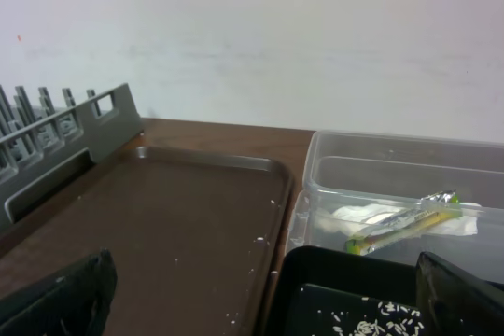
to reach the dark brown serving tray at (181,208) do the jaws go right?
no

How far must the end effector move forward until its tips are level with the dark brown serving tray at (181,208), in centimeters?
26.3

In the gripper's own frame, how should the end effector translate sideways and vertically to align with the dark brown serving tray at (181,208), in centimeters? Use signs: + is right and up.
(-10.4, -14.2)

